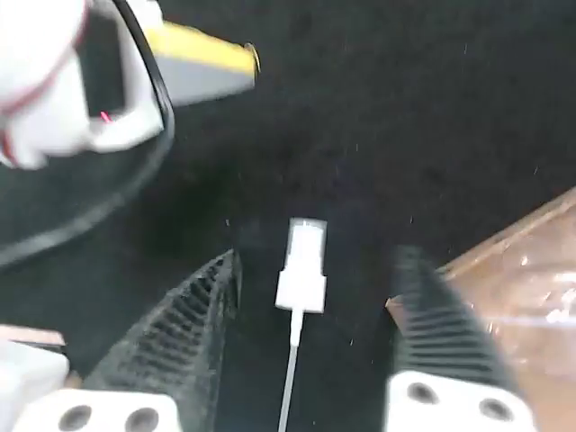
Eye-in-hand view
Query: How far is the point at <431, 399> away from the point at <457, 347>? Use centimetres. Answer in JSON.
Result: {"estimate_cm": 1.8}
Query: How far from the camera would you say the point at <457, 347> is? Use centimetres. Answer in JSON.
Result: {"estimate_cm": 9.1}
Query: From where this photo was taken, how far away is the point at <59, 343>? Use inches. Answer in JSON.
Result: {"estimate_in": 8.3}
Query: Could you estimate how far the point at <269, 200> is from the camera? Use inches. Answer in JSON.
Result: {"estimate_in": 9.2}
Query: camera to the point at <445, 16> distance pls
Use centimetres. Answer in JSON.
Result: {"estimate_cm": 26.8}
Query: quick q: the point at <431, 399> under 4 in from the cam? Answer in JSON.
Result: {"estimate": true}
